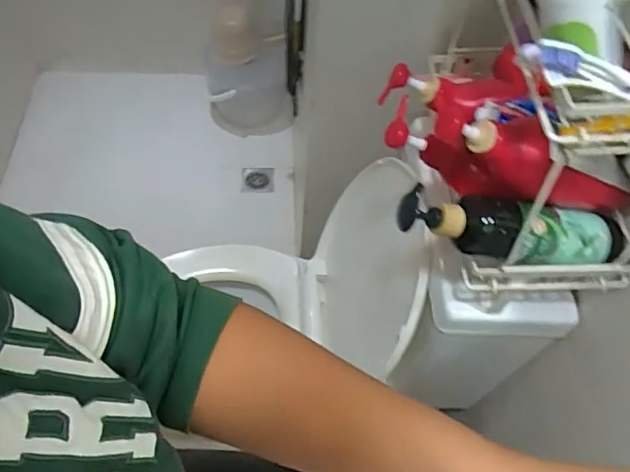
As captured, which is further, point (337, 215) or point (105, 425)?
point (337, 215)

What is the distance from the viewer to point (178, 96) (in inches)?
74.54

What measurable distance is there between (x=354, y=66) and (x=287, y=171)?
55.5cm

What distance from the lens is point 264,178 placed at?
182.3cm

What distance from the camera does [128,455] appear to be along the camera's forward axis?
0.250m

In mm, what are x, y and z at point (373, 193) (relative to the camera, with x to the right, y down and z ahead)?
(94, -69, 903)

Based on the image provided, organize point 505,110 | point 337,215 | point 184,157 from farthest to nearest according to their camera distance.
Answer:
point 184,157 > point 337,215 > point 505,110

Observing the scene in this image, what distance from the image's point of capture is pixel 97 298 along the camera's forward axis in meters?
0.261

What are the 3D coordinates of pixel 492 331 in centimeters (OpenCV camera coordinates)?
(21.5, 11.7, 68.7)

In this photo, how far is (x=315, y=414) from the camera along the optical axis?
29.3 centimetres

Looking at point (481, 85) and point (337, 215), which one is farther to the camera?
point (337, 215)

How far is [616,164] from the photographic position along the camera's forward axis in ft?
1.817

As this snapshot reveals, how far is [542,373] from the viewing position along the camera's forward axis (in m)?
0.722

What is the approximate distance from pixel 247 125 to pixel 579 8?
155.1 centimetres

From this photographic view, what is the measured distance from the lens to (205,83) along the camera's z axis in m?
1.866

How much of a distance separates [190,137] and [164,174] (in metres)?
0.160

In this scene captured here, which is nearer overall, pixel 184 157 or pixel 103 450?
pixel 103 450

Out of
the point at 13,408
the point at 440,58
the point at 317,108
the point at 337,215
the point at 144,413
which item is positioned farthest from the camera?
the point at 317,108

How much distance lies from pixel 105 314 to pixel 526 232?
0.391 meters

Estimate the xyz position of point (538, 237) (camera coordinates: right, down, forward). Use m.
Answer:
(0.210, 0.001, 0.537)

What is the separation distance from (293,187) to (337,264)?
0.792 meters

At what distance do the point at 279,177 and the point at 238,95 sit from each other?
0.308 meters

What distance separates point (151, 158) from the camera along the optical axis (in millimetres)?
1938
